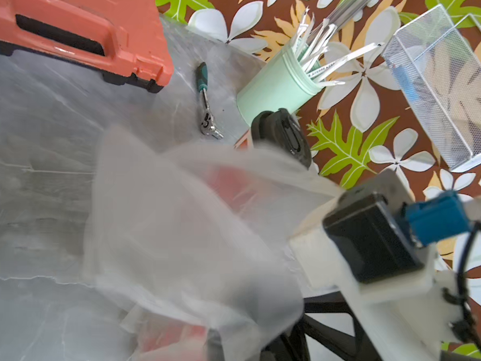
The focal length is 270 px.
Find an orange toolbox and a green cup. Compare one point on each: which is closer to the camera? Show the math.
Orange toolbox: at (91, 22), depth ~ 33.1 cm
Green cup: at (281, 87), depth ~ 51.1 cm
Depths: 33.1 < 51.1
Answer: orange toolbox
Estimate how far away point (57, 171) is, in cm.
30.0
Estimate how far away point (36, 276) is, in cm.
25.7
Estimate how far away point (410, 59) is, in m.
0.50
